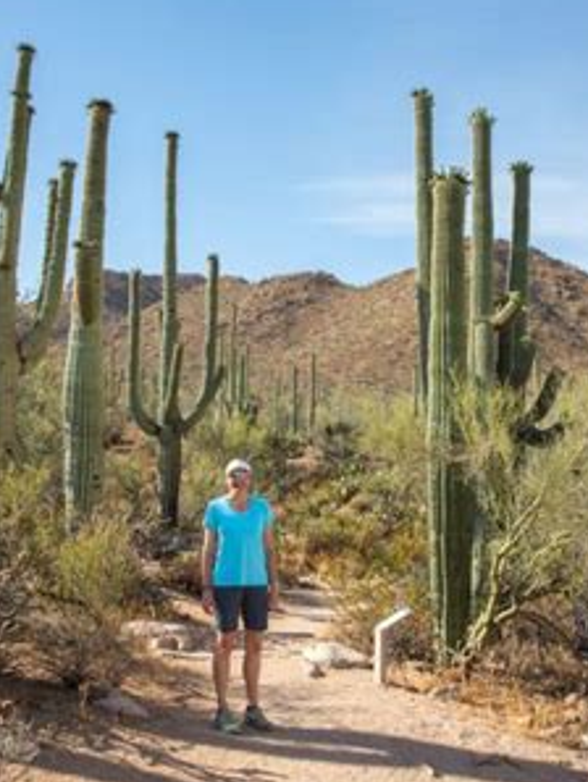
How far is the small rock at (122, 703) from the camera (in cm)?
671.9
